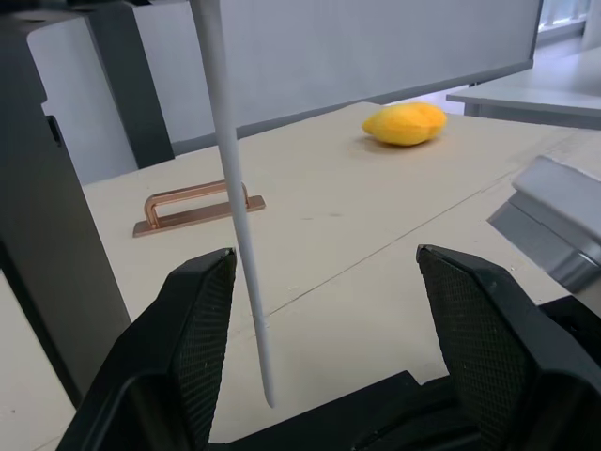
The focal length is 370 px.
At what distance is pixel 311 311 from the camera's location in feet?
0.78

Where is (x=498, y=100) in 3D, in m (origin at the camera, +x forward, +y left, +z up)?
(0.843, -0.460, 0.290)

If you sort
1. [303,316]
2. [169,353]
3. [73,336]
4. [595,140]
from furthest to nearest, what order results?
[595,140] > [303,316] > [73,336] > [169,353]

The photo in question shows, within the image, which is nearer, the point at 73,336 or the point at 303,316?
the point at 73,336

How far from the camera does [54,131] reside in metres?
0.08

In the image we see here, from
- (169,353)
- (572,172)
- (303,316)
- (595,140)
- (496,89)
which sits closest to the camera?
(169,353)

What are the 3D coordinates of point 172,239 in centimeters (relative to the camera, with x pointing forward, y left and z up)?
(35.0, 12.0, -1.3)

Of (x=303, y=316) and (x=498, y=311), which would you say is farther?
(x=303, y=316)

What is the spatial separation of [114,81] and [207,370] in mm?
680

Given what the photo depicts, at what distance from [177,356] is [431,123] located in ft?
1.61

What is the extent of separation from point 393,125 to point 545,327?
1.482 ft

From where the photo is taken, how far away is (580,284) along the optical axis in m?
0.09

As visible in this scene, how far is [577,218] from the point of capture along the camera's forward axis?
92 mm

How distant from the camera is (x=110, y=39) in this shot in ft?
1.95

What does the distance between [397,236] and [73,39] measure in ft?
2.01

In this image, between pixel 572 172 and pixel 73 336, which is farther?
pixel 572 172

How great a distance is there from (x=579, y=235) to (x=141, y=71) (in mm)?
696

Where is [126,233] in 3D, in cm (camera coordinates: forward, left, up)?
(37.0, 17.3, -0.8)

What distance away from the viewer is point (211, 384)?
0.07 m

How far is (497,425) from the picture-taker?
64 millimetres

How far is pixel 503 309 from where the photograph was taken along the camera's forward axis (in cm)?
6.4

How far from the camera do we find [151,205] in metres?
0.36

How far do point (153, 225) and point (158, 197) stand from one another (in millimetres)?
28
